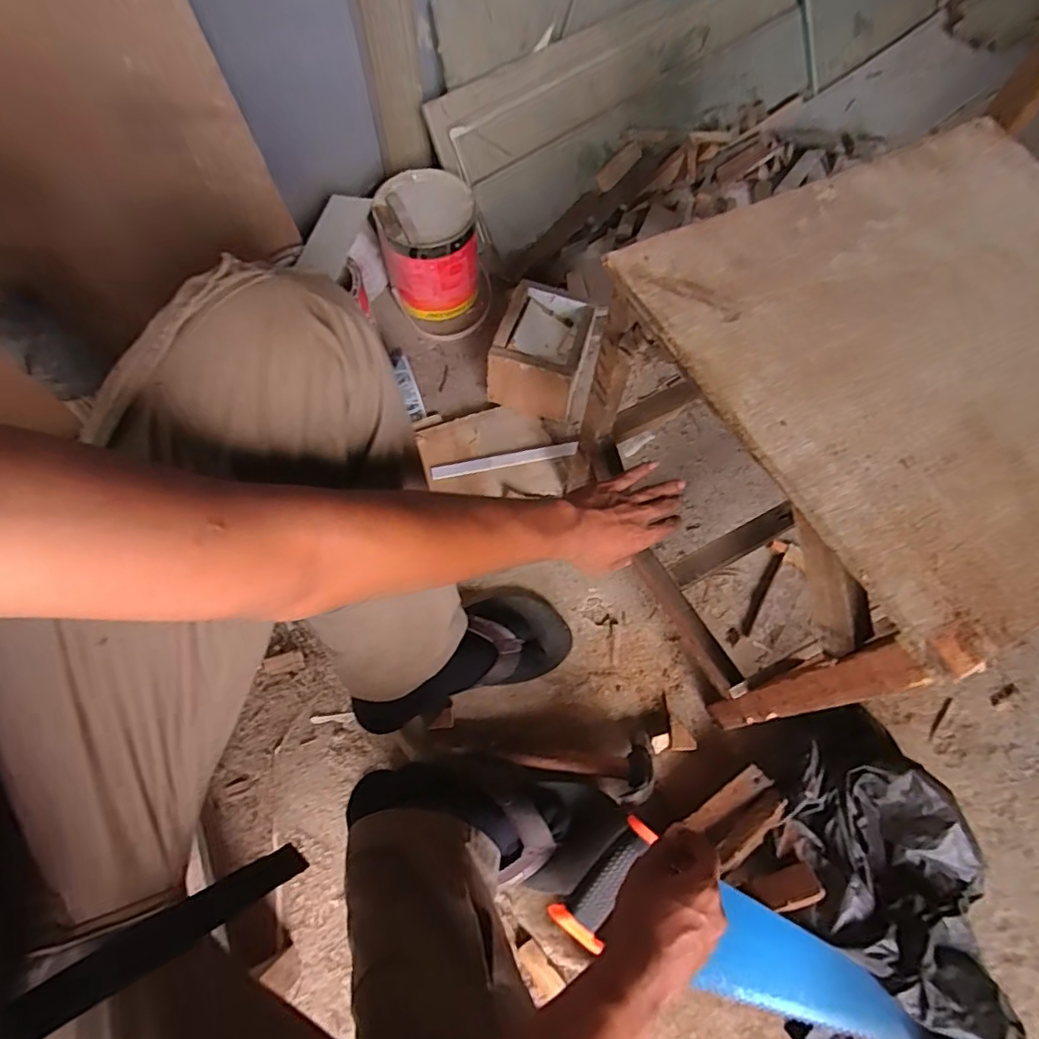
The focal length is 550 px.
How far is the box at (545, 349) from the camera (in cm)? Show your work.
Opposite edges: (567, 293), (522, 415)
Real size ≈ 19.6 cm
Size in pixels = sqrt((567 - 522)^2 + (415 - 293)^2) = 130 px
Distance from the camera = focal length * real size / size in pixels = 550 * 19.6 / 130 = 82.9 cm
